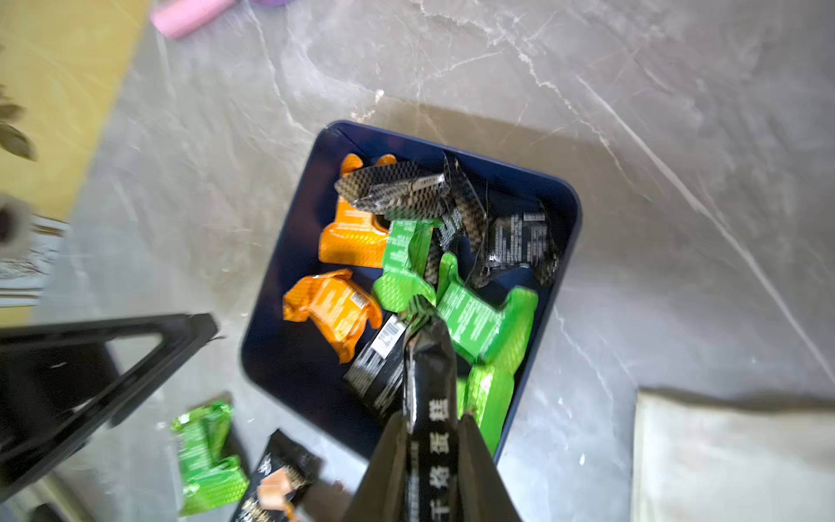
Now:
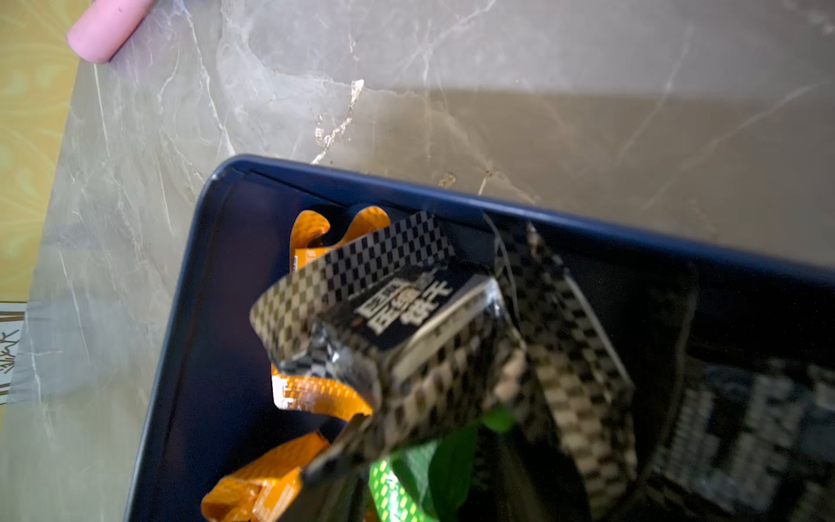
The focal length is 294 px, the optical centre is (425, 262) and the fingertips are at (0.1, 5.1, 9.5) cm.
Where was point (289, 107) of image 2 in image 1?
[335, 98]
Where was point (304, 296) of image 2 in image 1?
[362, 180]
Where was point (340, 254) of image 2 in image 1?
[376, 169]
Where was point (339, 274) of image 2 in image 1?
[375, 176]
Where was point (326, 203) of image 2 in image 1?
[360, 153]
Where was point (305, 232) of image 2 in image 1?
[349, 165]
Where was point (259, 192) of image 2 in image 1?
[334, 139]
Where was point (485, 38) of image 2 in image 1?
[449, 83]
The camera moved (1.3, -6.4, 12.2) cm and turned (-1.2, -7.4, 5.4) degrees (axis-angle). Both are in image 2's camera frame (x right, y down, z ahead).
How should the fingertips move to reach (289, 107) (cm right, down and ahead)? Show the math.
Same point in image 1: (335, 98)
Lens distortion: small
With the camera's turn undone = (335, 98) rotated by (1.2, 7.4, -5.4) degrees = (360, 103)
Shift in x = 360 - 289 = 71 px
Pixels from centre = 360 - 425 = -65 px
Depth = (focal length · move right - pixels from centre · move ahead) / shift = (294 · 1.3 - (-65) · 12.2) / 71 = (382.2 - (-793)) / 71 = 1175.2 / 71 = 16.6 cm
Right of the camera ≈ -7.7 cm
Down from the camera ≈ -8.2 cm
From the fingertips = (right, down, depth) - fingertips = (-7.7, -8.2, 16.6) - (0.1, 5.1, 9.5) = (-7.8, -13.3, 7.1) cm
Would closing now pinch that exact spot? no
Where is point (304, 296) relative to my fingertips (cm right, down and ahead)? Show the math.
Same point in image 1: (362, 180)
Lens distortion: small, but non-square pixels can throw off triangulation
Estimated depth ≈ 8.7 cm
Right of the camera = (x - centre x) · depth / focal length = (304 - 425) · 8.7 / 294 = -3.6 cm
Down from the camera = (y - centre y) · depth / focal length = (296 - 262) · 8.7 / 294 = 1.0 cm
From the fingertips = (right, down, depth) - fingertips = (-3.6, 1.0, 8.7) - (0.1, 5.1, 9.5) = (-3.7, -4.1, -0.8) cm
Would closing now pinch that exact spot? no
